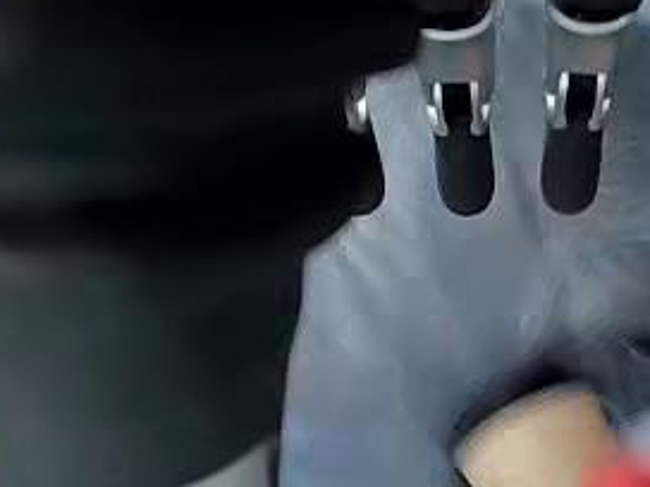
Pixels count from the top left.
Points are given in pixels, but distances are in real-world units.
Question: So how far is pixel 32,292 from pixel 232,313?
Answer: 1.6 centimeters

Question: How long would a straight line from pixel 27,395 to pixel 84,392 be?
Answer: 0.6 centimeters

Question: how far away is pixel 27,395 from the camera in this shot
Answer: 7.5 centimeters

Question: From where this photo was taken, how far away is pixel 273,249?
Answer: 7.0 centimeters

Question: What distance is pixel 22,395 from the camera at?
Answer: 7.5 centimeters

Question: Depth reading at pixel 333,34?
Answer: 6.5 centimeters

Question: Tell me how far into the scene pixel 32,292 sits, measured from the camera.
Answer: 6.4 centimeters

